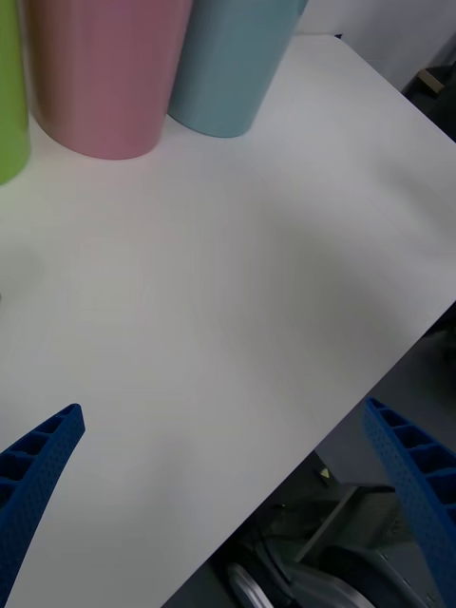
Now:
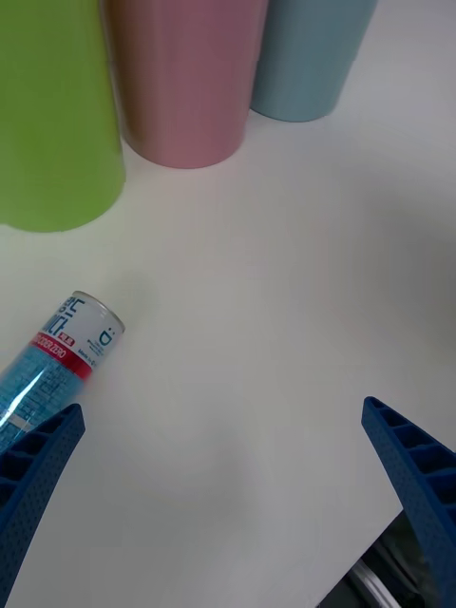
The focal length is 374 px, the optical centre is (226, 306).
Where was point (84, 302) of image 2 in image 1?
out of view
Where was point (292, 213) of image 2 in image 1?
[199, 216]
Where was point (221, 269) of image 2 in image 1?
[122, 258]
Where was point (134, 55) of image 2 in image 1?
[50, 29]
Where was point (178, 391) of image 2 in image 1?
[60, 373]
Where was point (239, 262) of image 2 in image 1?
[142, 254]
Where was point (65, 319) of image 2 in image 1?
out of view
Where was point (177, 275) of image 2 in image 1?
[74, 259]
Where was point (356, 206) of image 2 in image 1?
[259, 219]
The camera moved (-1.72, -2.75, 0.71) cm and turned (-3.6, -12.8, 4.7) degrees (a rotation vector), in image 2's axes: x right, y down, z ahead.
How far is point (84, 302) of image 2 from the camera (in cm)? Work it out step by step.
Match in image 1: out of view, so can't triangulate
Estimated depth ≈ 27.7 cm
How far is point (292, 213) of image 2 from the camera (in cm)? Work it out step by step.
Match in image 1: (199, 216)
Lens distortion: small
Corrected for the turn = (199, 216) rotated by (3.6, 12.8, -4.7) degrees = (275, 189)
Disparity in y = 189 - 213 = -24 px
Pixels from centre = 189 - 306 = -117 px
Depth = (focal length * move down - pixels from centre * move ahead) / disparity = (374 * (-2.75) - (-117) * 0.71) / (-24) = (-1028.5 - (-83.07)) / (-24) = -945.43 / (-24) = 39.4 cm
